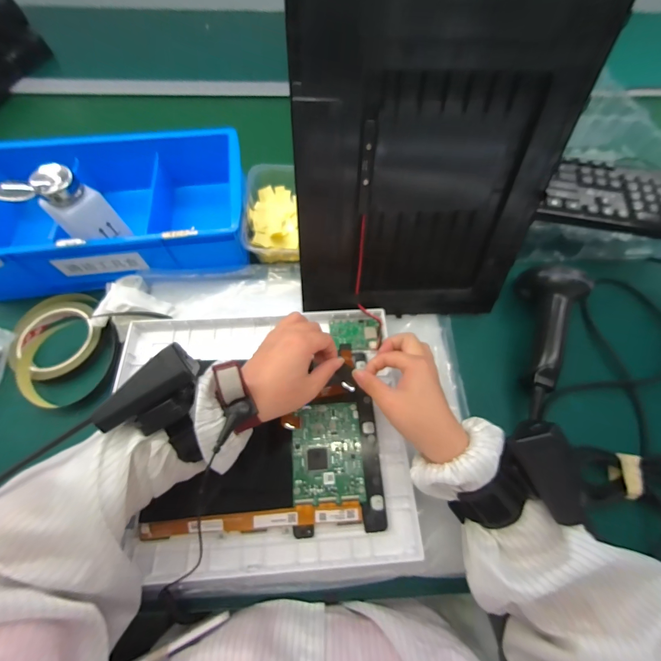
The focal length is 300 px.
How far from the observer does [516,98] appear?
245 mm

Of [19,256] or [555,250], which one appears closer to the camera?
[19,256]

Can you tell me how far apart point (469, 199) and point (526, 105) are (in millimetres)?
78

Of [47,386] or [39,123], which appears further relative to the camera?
[39,123]

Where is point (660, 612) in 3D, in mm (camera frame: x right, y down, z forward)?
(219, 187, 200)

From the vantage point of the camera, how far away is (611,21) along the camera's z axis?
0.219 metres

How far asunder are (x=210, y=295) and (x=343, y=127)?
25.0cm

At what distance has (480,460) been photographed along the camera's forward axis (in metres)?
0.224

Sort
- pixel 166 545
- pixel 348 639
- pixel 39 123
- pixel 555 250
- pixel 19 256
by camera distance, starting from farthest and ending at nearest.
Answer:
pixel 39 123
pixel 555 250
pixel 19 256
pixel 166 545
pixel 348 639

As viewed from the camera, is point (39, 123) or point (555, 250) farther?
point (39, 123)

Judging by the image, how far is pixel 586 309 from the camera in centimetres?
40.2

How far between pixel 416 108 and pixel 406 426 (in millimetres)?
260

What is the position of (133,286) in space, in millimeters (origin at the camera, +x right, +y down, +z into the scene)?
(-248, -55, 378)

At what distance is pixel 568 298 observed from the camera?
35.0 centimetres

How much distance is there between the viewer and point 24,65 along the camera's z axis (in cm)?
62.8

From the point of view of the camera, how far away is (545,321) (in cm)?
35.8

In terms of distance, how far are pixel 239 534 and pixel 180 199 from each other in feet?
1.544

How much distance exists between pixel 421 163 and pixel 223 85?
85.2 centimetres

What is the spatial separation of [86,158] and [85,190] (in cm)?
16.1

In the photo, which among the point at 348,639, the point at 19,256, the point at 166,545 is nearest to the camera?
the point at 348,639

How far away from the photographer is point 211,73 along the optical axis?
100.1 centimetres

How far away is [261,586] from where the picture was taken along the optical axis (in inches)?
10.44

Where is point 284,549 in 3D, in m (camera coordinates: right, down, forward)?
(-0.042, 0.203, 0.279)
